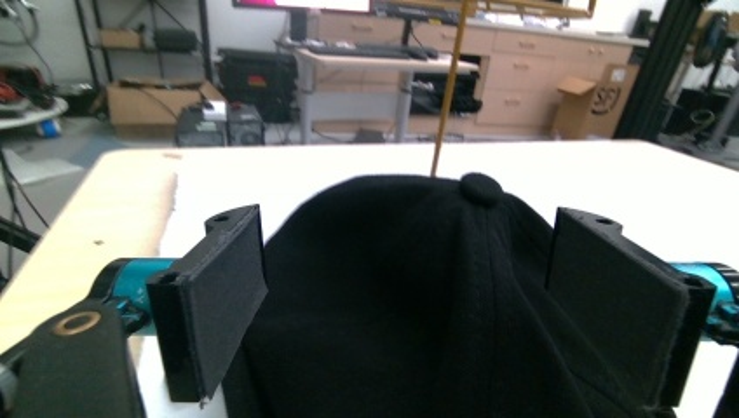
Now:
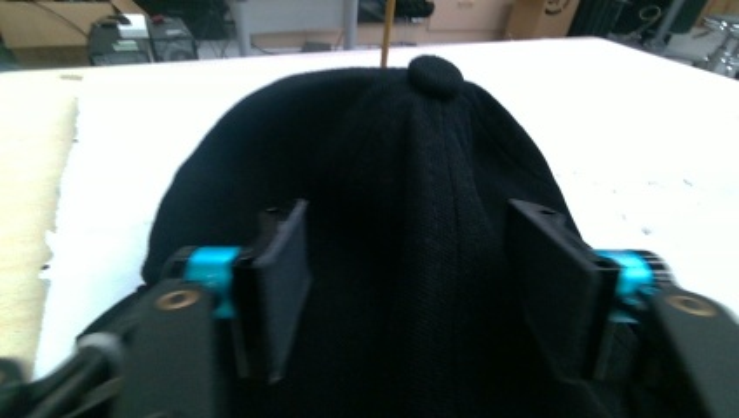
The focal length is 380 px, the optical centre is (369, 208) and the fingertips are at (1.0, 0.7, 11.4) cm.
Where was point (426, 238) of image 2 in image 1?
[469, 314]
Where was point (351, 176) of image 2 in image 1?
[406, 263]
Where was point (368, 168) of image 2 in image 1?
[421, 257]
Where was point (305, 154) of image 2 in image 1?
[368, 240]
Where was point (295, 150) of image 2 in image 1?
[360, 236]
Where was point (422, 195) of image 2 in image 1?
[468, 281]
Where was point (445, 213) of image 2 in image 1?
[486, 296]
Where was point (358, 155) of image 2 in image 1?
[412, 246]
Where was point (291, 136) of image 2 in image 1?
[358, 225]
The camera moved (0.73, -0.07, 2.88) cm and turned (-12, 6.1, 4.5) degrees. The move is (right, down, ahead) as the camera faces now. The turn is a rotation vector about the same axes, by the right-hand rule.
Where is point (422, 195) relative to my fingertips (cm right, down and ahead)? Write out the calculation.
Same point in image 1: (468, 281)
Lens distortion: small
With the camera's turn undone = (468, 281) rotated by (12, -6.1, -4.5) degrees = (427, 194)
Shift in x = 427 - 422 = 5 px, too small to triangulate
Depth ~ 12.1 cm
Right of the camera = (x - centre x) * depth / focal length = (422 - 369) * 12.1 / 380 = 1.7 cm
Down from the camera = (y - centre y) * depth / focal length = (195 - 208) * 12.1 / 380 = -0.4 cm
Offset = (right, down, depth) - fingertips = (1.7, -0.4, 12.1) - (1.0, 0.7, 11.4) = (0.7, -1.1, 0.7) cm
If I closed now, would that point be between the fingertips? maybe
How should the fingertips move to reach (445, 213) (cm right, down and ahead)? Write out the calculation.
Same point in image 1: (486, 296)
Lens distortion: small
With the camera's turn undone = (486, 296) rotated by (12, -6.1, -4.5) degrees = (444, 206)
Shift in y = 206 - 213 = -7 px, too small to triangulate
Depth ~ 11.3 cm
Right of the camera = (x - centre x) * depth / focal length = (445 - 369) * 11.3 / 380 = 2.3 cm
Down from the camera = (y - centre y) * depth / focal length = (213 - 208) * 11.3 / 380 = 0.1 cm
Offset = (right, down, depth) - fingertips = (2.3, 0.1, 11.3) - (1.0, 0.7, 11.4) = (1.3, -0.6, -0.1) cm
If I closed now, would that point be between the fingertips? yes
